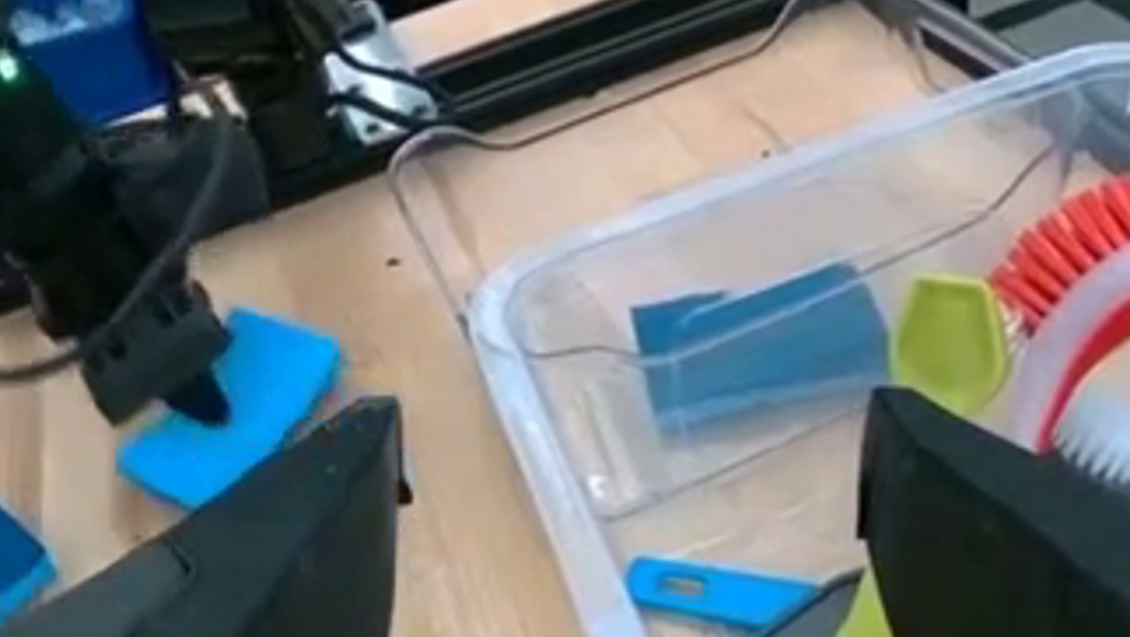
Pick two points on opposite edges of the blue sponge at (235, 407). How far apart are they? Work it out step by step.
Physical size ≈ 10.3 cm
Edge pixels: (166, 495), (299, 327)
Apparent size = √((299 − 166)² + (495 − 327)²) = 214 px
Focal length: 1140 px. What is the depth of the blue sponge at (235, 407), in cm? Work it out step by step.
Distance = focal length × physical size ÷ apparent size = 1140 × 10.3 ÷ 214 = 54.9 cm
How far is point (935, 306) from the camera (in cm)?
38.0
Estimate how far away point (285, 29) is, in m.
0.619
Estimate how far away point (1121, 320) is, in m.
0.373
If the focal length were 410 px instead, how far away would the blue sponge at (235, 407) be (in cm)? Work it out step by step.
Distance = focal length × physical size ÷ apparent size = 410 × 10.3 ÷ 214 = 19.7 cm
